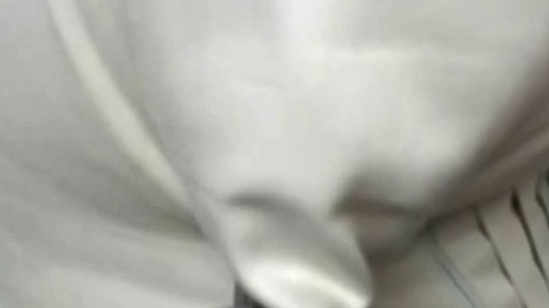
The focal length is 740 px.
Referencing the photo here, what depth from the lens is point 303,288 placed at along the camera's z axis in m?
0.139

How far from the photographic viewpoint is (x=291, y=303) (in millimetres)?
135

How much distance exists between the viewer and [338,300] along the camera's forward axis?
14.0 centimetres

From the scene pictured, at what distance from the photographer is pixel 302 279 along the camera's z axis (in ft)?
0.461

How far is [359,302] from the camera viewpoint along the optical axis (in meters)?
0.140
